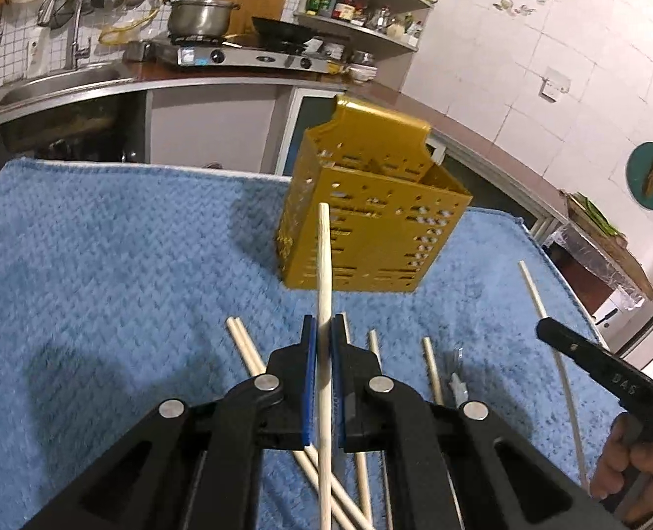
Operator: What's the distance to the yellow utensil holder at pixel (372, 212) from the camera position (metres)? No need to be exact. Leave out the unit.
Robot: 0.24
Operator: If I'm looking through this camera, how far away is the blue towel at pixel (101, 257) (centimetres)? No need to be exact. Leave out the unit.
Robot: 23
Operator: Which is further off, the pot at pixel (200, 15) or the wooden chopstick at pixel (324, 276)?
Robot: pot
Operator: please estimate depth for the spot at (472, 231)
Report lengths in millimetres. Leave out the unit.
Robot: 499
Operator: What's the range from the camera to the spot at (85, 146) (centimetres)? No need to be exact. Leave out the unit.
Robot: 83
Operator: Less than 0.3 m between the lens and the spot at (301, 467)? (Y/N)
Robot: Y
